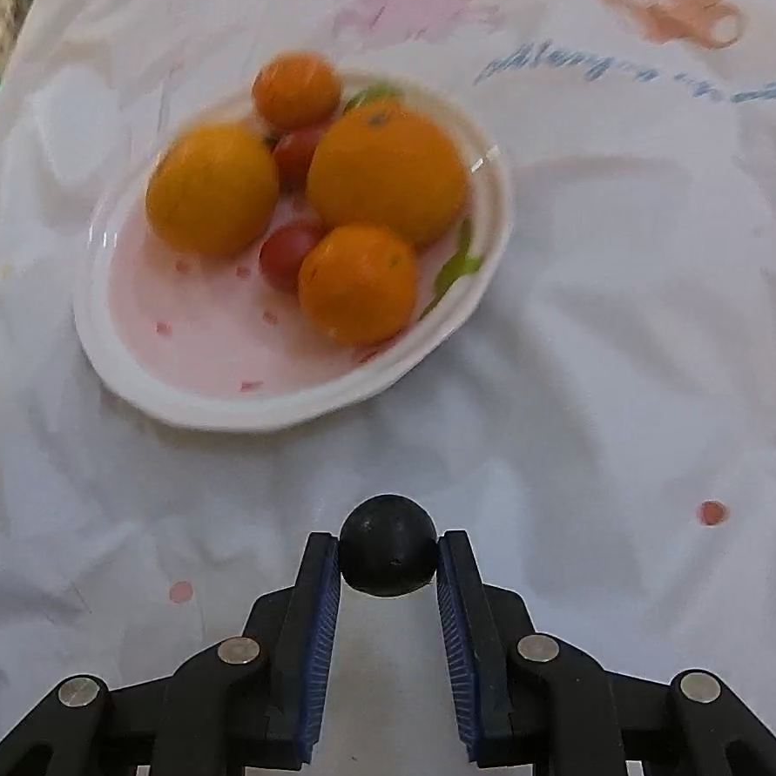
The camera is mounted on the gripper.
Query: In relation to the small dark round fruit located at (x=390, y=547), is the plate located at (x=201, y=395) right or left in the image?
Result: left
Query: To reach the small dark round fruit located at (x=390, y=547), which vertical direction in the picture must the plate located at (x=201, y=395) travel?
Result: down
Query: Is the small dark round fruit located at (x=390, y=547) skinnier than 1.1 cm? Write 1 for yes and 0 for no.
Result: 0
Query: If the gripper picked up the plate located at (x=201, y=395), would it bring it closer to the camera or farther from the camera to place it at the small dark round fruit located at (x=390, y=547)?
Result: closer
